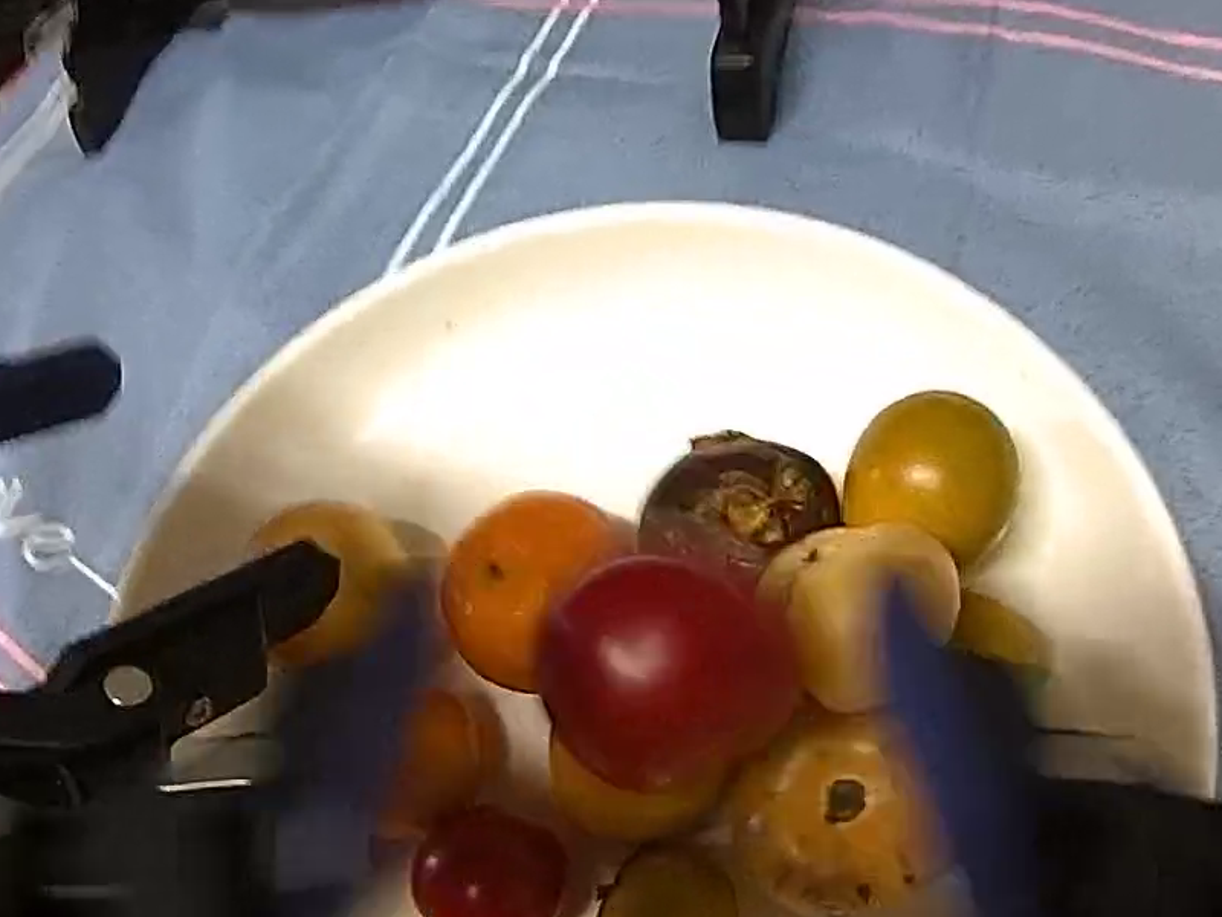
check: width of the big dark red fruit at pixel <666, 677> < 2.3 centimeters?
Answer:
no
